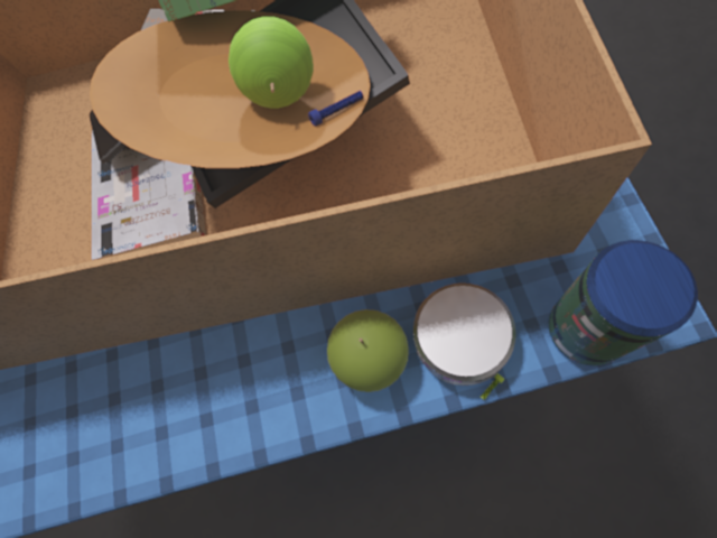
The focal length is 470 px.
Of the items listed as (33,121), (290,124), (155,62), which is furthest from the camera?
(33,121)

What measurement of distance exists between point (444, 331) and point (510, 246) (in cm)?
9.2

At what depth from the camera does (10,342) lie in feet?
1.368

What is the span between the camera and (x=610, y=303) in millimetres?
302

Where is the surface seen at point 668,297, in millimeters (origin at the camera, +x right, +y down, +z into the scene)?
(196, 18, 298)

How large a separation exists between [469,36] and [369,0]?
140 mm

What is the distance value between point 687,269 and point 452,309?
16.9 centimetres

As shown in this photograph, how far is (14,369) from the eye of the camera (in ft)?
1.589

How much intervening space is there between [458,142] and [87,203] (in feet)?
1.390

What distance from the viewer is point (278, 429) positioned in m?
0.424

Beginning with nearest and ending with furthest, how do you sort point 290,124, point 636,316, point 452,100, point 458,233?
point 636,316, point 458,233, point 290,124, point 452,100

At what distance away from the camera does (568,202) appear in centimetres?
34.0

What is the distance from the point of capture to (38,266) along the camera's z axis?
0.522 meters

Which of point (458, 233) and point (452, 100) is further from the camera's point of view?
point (452, 100)

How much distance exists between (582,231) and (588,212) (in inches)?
1.48

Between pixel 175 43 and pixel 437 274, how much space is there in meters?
0.330

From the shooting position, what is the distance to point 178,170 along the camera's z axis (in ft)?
1.691

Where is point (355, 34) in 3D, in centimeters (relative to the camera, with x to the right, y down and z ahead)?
(-0.3, -22.6, 45.5)

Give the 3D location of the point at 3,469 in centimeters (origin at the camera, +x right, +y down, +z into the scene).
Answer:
(-33.7, 19.0, 44.9)

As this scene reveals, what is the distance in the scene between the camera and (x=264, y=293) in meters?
0.408

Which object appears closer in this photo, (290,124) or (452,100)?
(290,124)

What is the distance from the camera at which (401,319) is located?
0.443m
